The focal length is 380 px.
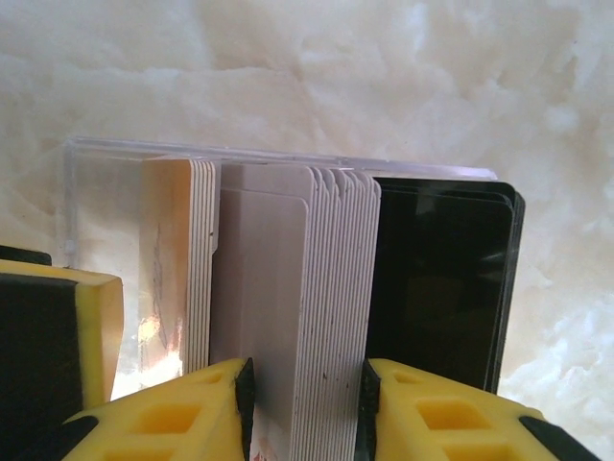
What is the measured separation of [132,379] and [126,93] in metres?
0.10

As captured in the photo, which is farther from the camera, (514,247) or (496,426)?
(514,247)

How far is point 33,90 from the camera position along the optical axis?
12.0 centimetres

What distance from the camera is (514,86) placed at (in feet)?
0.52

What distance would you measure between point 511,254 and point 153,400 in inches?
3.25

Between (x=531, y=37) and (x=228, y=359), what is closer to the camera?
(x=228, y=359)

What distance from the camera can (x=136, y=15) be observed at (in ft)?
0.40

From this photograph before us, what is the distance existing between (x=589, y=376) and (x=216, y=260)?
210mm

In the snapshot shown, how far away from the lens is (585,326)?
0.19m

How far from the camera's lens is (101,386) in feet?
0.24

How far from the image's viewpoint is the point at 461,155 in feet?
0.52

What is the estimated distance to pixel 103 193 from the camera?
129 mm

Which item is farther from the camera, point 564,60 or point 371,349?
point 564,60

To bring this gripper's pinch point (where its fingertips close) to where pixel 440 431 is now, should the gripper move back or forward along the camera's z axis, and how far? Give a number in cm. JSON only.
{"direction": "back", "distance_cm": 3.4}

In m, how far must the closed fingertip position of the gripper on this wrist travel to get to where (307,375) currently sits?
0.01

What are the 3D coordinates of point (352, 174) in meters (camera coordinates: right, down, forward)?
(0.009, -0.012, 0.078)

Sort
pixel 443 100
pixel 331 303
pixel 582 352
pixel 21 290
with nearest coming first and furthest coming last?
pixel 21 290 < pixel 331 303 < pixel 443 100 < pixel 582 352

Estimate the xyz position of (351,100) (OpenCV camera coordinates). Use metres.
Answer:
(0.017, -0.051, 0.144)

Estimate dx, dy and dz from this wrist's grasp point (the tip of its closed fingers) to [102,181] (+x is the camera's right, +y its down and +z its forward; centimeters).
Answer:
(-7.1, -5.3, 3.5)

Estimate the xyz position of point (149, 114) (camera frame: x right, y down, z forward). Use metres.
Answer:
(-0.054, -0.041, 0.129)

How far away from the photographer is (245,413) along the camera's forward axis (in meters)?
0.08

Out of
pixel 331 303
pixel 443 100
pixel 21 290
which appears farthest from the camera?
pixel 443 100

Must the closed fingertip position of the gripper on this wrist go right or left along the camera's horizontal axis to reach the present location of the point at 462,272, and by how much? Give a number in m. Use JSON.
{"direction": "right", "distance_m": 0.036}

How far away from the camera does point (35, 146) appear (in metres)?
0.12

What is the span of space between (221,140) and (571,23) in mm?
158

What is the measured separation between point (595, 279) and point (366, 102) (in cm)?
14.7

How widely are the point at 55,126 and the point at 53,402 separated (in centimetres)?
9.4
